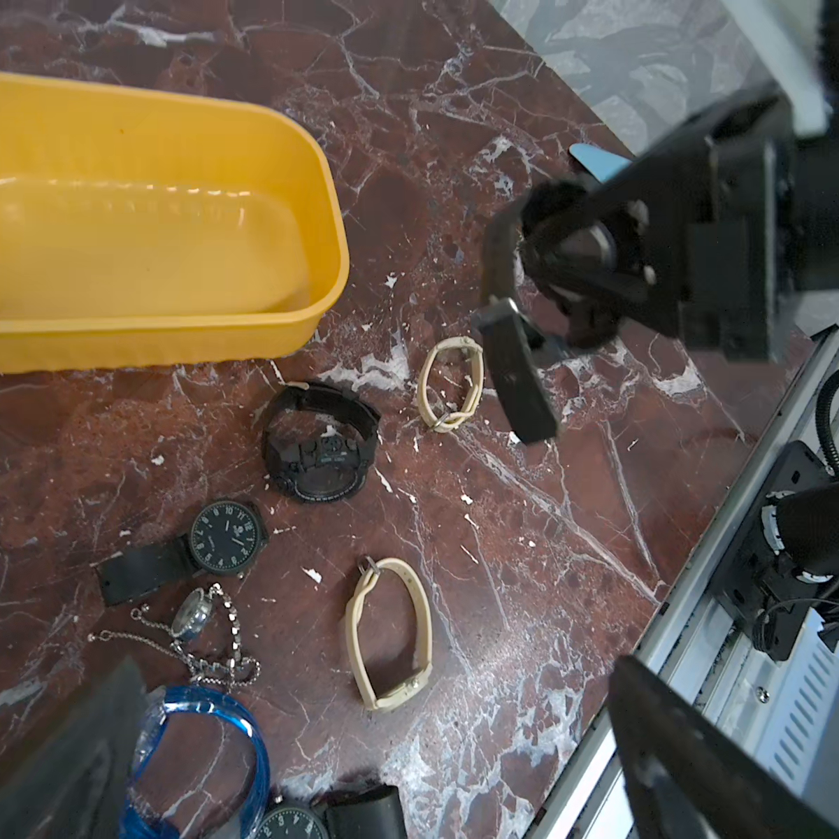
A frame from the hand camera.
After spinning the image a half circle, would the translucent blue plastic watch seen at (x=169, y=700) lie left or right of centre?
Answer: Right.
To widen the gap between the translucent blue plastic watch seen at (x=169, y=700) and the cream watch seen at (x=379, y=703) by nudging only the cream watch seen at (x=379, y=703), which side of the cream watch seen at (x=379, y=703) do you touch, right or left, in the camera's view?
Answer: Left.
